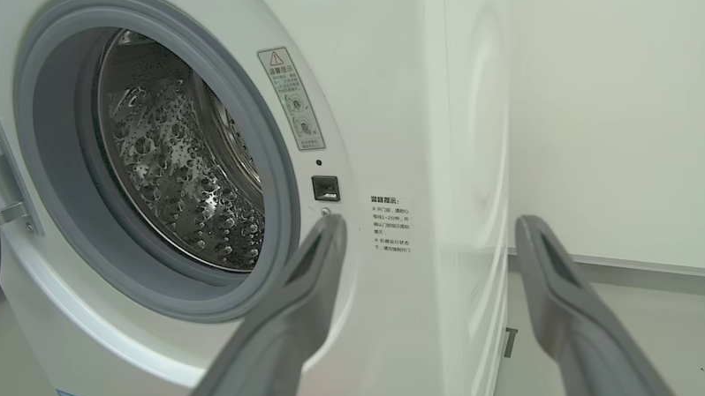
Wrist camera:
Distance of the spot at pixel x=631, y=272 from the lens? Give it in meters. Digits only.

0.93

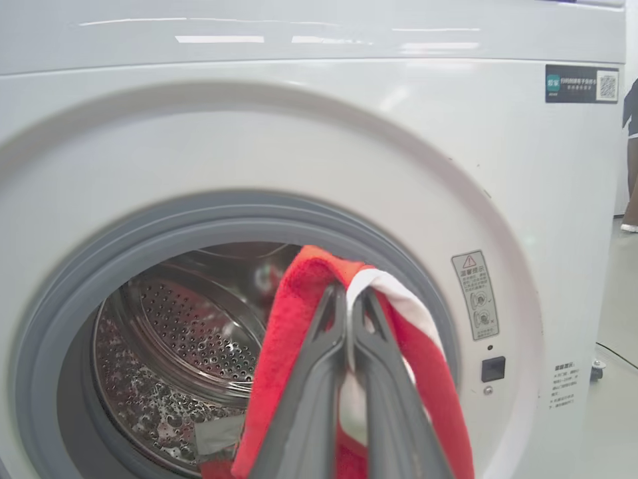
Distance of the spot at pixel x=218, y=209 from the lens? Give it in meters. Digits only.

0.20

